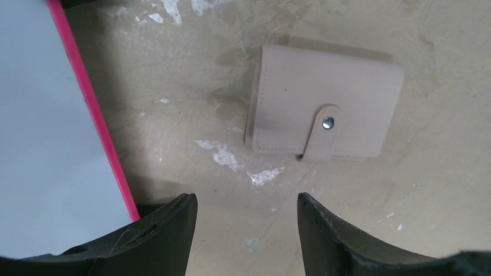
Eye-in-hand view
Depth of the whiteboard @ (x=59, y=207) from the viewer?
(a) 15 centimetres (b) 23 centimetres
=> a
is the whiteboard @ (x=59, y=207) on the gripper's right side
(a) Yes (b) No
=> b
